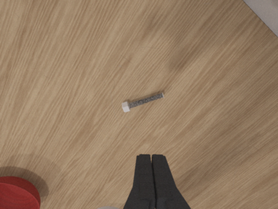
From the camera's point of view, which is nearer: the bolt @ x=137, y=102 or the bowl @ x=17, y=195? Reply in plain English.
Comparing how far the bolt @ x=137, y=102 and the bowl @ x=17, y=195 are from the camera, the nearer is the bolt.
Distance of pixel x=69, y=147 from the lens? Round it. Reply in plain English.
Pixel x=69, y=147 sits 32 cm from the camera.
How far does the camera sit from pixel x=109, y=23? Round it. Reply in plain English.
Relative to the camera, pixel x=109, y=23 sits at a depth of 22 cm.
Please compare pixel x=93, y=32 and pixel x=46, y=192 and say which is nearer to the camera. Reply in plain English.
In the comparison between pixel x=93, y=32 and pixel x=46, y=192, the closer to the camera is pixel x=93, y=32.
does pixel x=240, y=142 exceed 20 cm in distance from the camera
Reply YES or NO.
YES
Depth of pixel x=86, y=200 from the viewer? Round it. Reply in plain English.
Along the camera's viewing axis, pixel x=86, y=200 is 39 cm out.
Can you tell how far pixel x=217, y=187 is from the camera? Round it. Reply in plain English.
The picture puts pixel x=217, y=187 at a depth of 38 cm.
